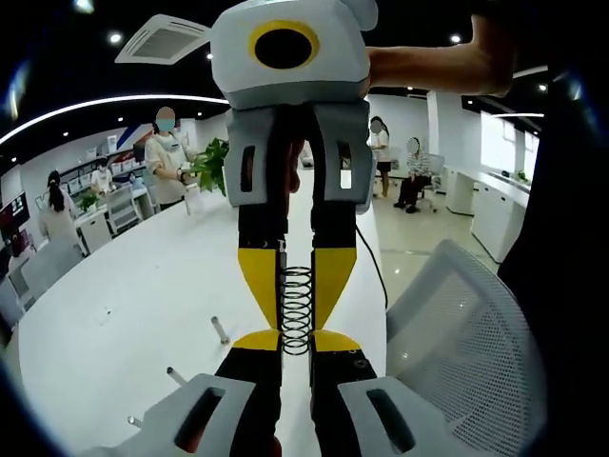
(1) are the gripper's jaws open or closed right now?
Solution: the jaws at the bottom look nearly closed, with just a narrow gap between them.
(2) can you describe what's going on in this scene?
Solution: a wide fisheye view shows two grippers with yellow tips meeting around a coiled spring above a big white table. a few small cylinders lie on the table and there's a mesh-backed chair on the right. several people are standing or sitting around a bright office in the background.
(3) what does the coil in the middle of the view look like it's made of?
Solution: dark metal wire
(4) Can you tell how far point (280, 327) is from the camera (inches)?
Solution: 4.0in from the camera.
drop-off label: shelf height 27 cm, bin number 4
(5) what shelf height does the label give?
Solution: the label gives a shelf height of 27 cm.
